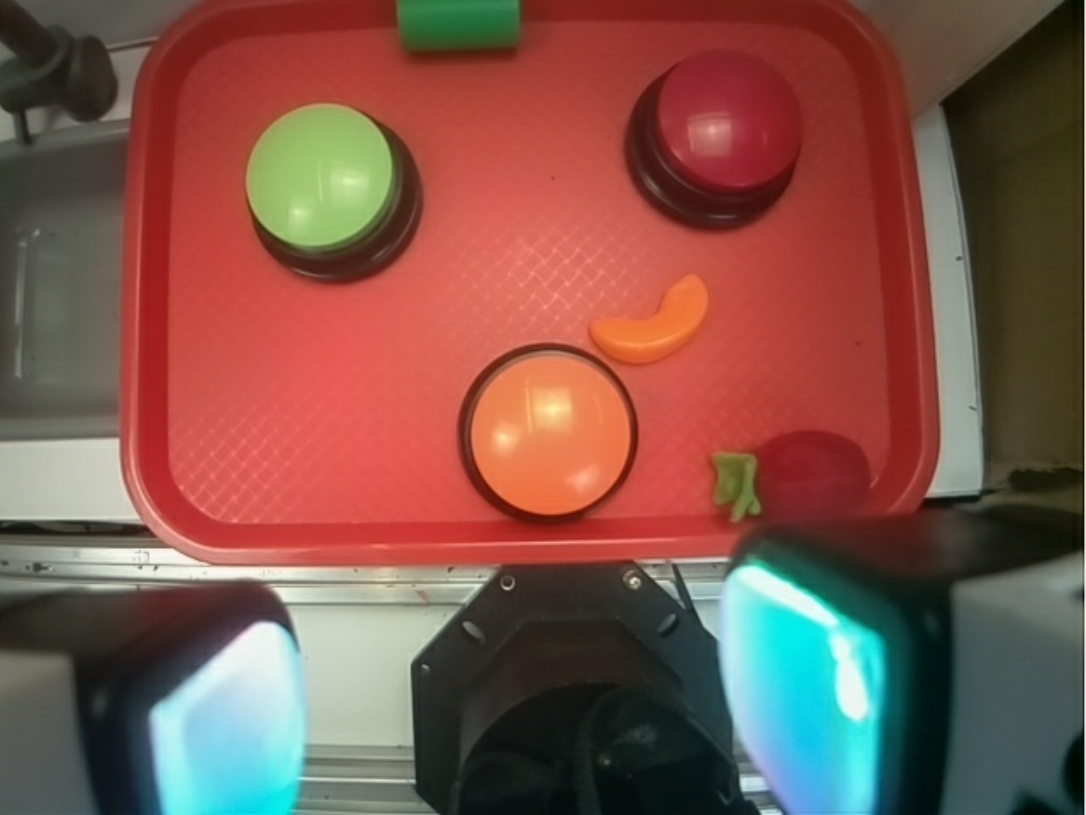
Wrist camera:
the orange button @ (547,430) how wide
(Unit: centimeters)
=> about 8 cm
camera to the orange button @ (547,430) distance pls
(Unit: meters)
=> about 0.24 m
